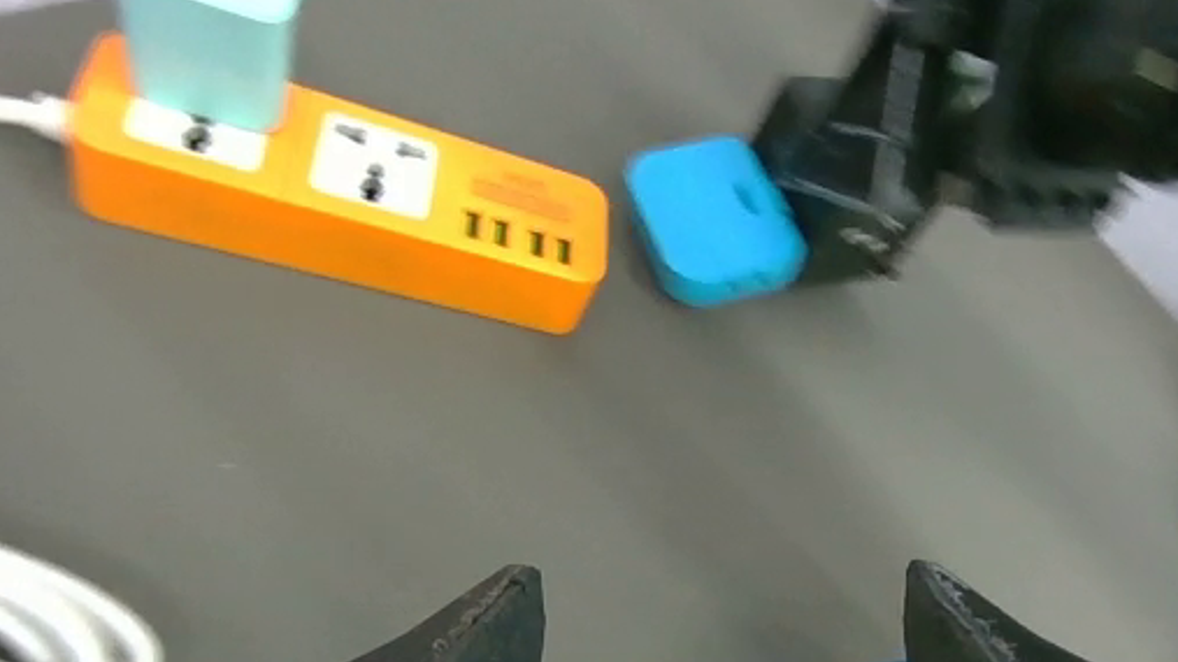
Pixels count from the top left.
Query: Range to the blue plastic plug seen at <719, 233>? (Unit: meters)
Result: 0.347 meters
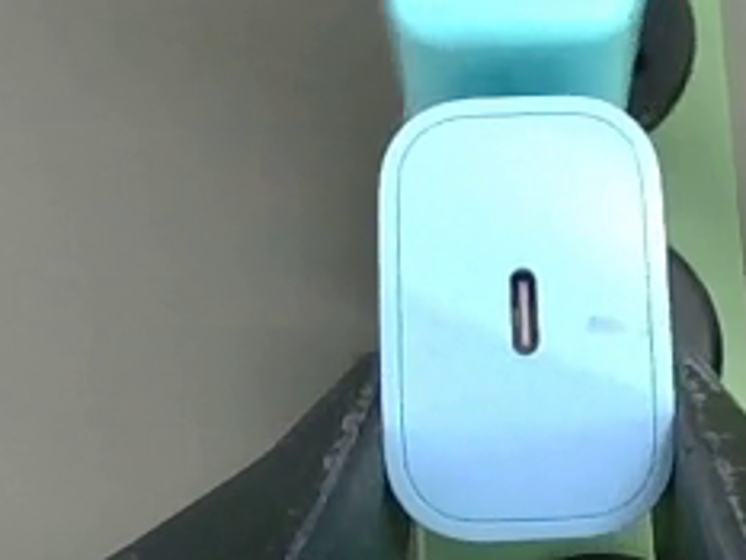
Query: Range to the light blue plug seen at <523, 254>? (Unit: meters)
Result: 0.129 meters
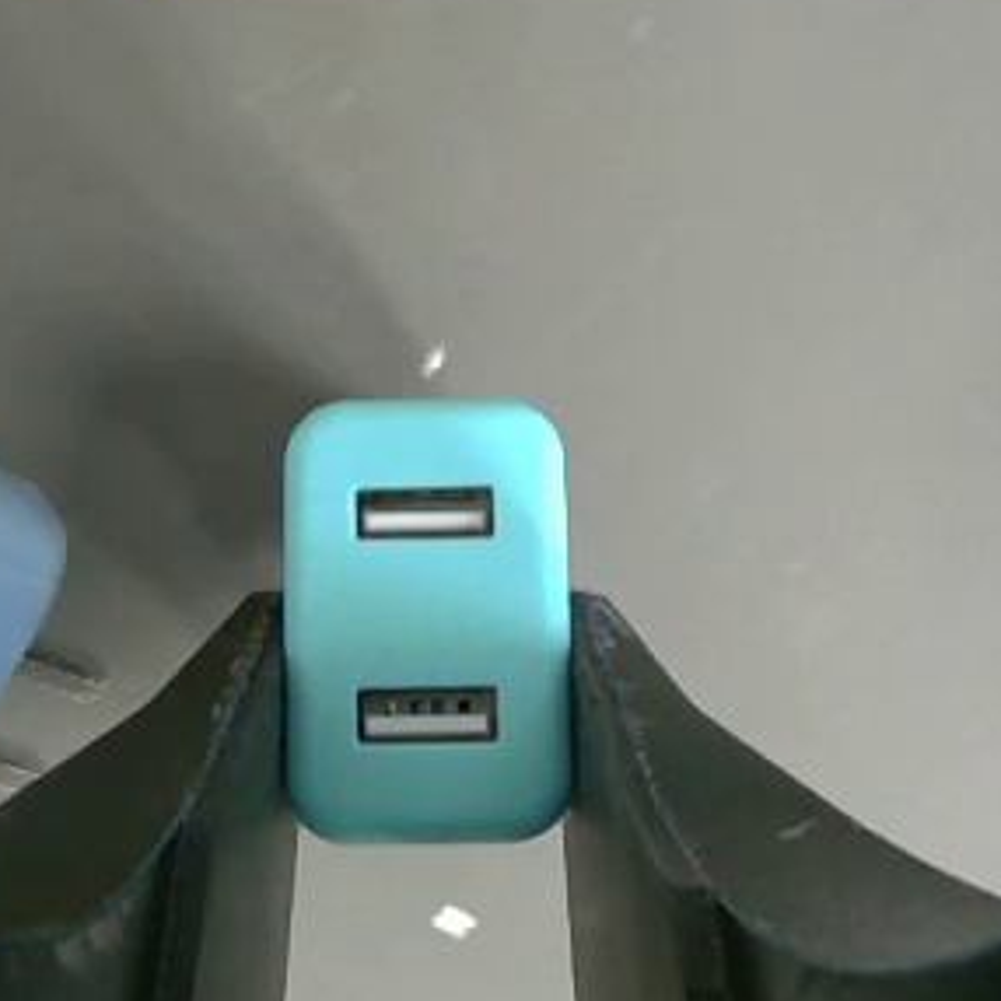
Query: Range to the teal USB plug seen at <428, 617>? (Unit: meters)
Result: 0.130 meters
